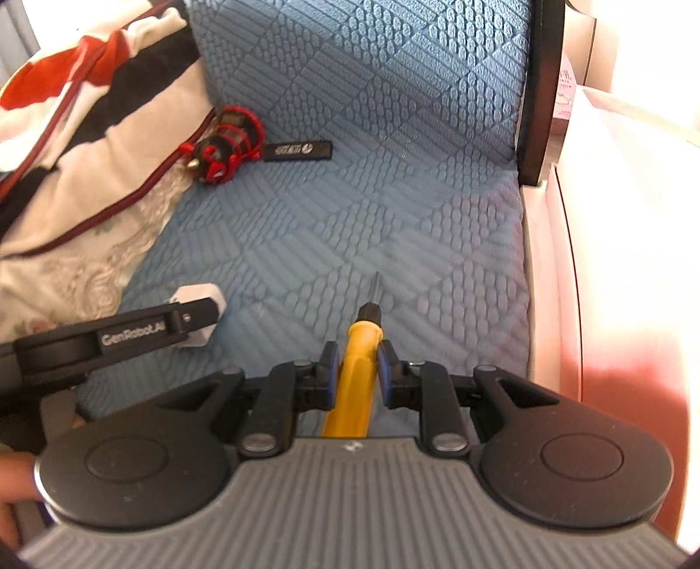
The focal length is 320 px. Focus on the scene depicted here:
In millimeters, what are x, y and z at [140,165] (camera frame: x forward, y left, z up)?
(261, 214, 103)

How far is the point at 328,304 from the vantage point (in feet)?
0.77

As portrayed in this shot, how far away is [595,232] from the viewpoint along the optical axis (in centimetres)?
16.0

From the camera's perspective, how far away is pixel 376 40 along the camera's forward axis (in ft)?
0.82

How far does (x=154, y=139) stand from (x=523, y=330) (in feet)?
1.24

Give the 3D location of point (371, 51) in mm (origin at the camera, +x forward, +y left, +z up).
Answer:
(261, -15, 206)

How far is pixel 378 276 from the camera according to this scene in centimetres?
24.4

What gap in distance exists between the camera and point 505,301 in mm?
215

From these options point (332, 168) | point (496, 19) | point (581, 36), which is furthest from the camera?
point (581, 36)

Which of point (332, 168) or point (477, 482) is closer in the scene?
point (477, 482)

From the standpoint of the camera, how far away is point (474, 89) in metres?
0.26

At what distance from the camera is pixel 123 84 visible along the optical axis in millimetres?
237

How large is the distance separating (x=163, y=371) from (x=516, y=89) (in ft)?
1.27

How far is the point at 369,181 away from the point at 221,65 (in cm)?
21.9

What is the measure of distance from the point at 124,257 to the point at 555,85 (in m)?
0.44

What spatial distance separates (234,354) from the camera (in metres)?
0.22

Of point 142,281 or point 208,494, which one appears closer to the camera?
point 208,494

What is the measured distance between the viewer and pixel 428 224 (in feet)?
0.88

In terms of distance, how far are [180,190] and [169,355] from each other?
19.1 cm

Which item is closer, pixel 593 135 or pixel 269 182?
pixel 593 135

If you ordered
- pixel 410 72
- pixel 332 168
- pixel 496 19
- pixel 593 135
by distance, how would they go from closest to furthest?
1. pixel 593 135
2. pixel 496 19
3. pixel 410 72
4. pixel 332 168

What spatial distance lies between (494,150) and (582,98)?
125 millimetres

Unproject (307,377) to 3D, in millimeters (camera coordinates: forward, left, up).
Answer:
(93, 14, -32)
